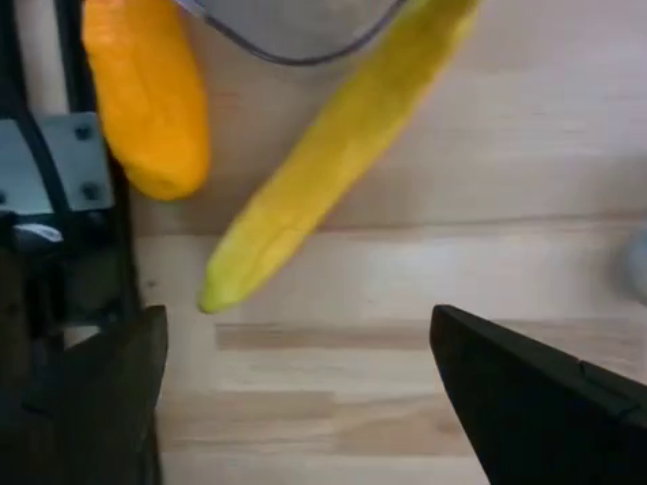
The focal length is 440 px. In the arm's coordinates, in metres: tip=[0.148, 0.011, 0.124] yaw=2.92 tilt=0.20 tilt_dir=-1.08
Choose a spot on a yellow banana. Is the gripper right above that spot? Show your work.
Yellow banana: pixel (328, 152)
Going straight down, the gripper lands at: (314, 234)
Gap right in the picture: about 0.006 m
Gap up in the picture: about 0.041 m
Picture right, in the arm's axes = (cos(yaw), sin(yaw)) = (cos(2.92), sin(2.92)) = (-0.976, 0.220)
Picture up, in the arm's axes = (-sin(yaw), cos(yaw)) = (-0.220, -0.976)
Move = gap right * picture right + gap up * picture up = 0.006 * (-0.976, 0.220) + 0.041 * (-0.220, -0.976) = (-0.015, -0.039) m
Goal = tip + move = (0.148, 0.011) + (-0.015, -0.039) = (0.133, -0.028) m
Distance to move = sqrt((-0.015)^2 + (-0.039)^2) = 0.042 m
Lined up (within 0.02 m)? 0.042 >= 0.02, so no
